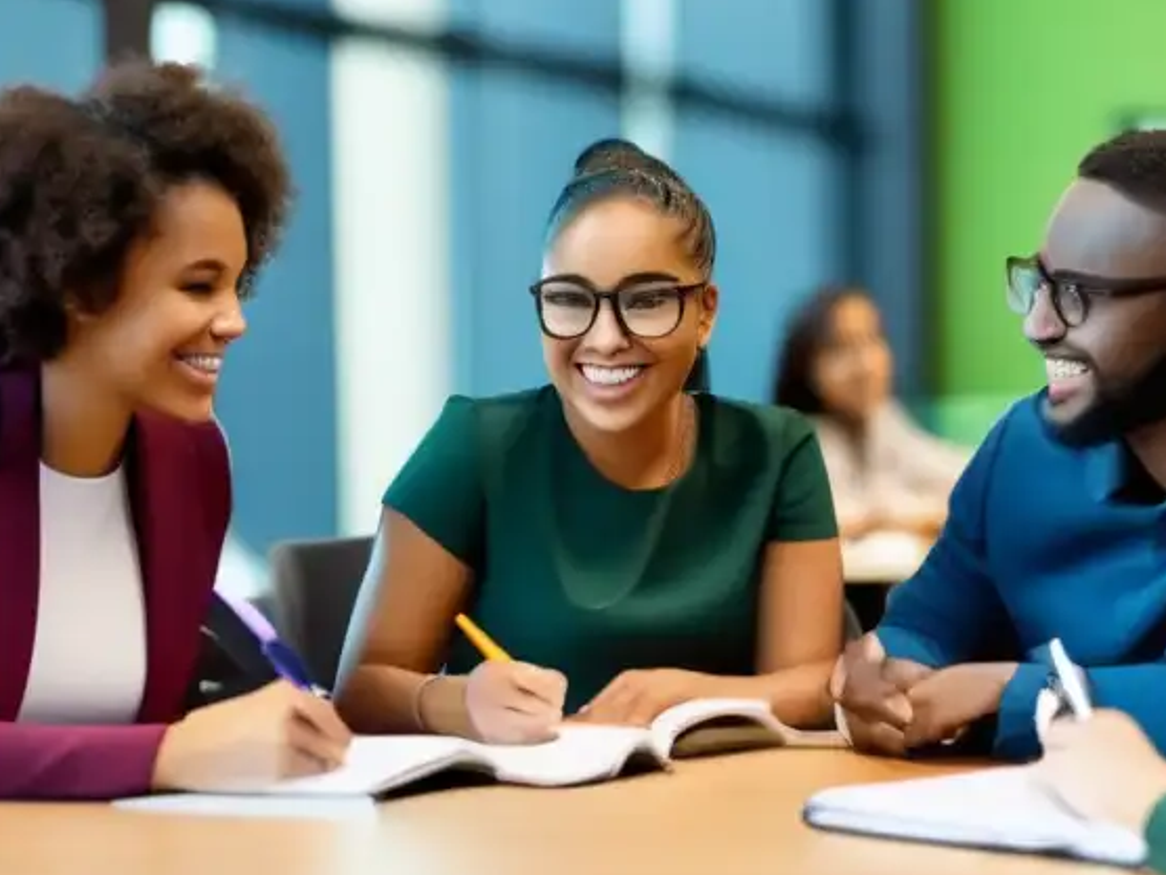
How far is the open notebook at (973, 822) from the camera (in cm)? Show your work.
Edge pixels: (804, 805), (1146, 846)
True size ≈ 25.6 cm
Size in the image = √((1146 − 804)² + (846 − 805)²) = 344 px
Focal length ≈ 3150 px
Distance from the camera = focal length × true size ÷ size in the image = 3150 × 25.6 ÷ 344 = 234.4 cm
